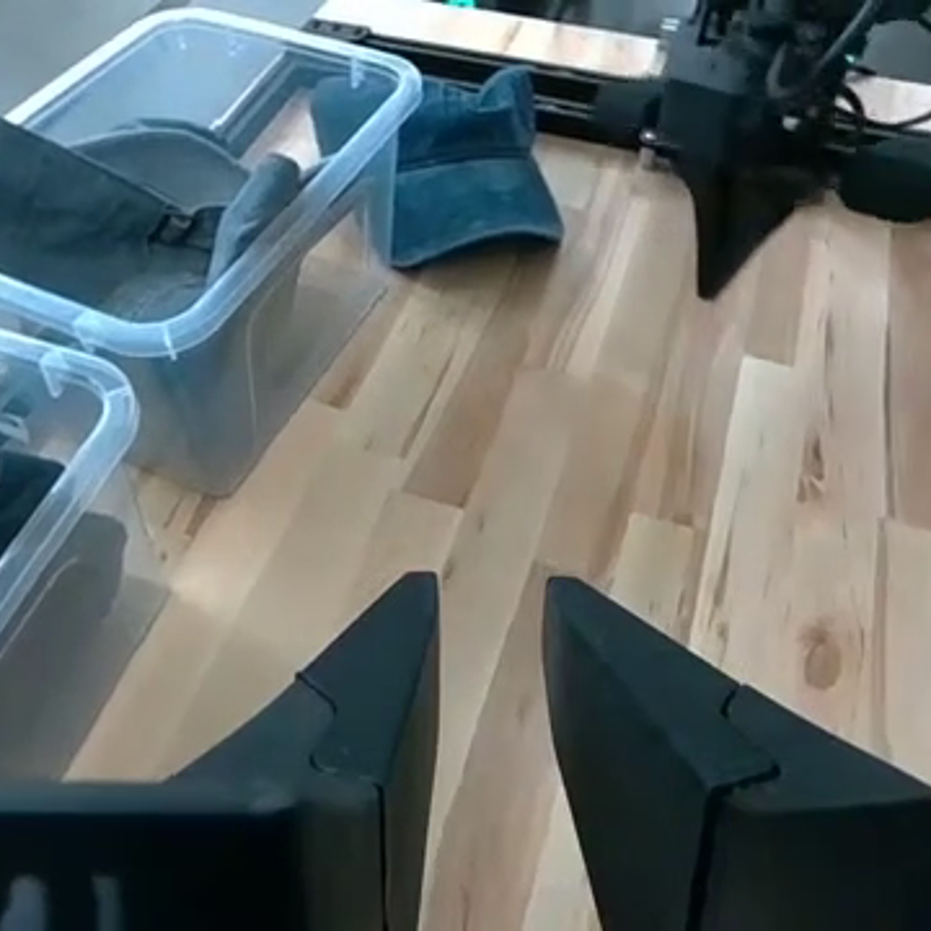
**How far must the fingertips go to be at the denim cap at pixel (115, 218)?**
It measures 433 mm.

